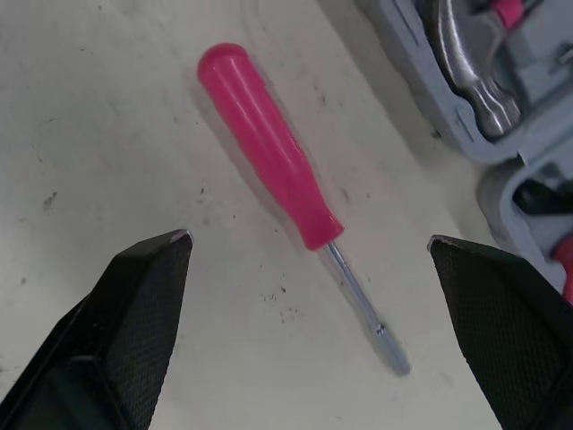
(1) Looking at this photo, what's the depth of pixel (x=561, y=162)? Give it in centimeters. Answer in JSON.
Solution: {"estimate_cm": 14.3}
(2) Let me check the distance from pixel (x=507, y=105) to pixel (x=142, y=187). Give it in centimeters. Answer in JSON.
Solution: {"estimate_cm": 15.2}
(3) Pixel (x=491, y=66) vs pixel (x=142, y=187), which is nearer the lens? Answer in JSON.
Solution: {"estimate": "pixel (x=491, y=66)"}
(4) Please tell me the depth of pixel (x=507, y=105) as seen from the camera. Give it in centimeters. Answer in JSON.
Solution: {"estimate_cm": 13.4}
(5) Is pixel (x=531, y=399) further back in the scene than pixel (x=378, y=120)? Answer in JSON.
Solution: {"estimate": false}
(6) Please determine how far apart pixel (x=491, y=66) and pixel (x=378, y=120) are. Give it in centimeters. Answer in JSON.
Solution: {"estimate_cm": 4.5}
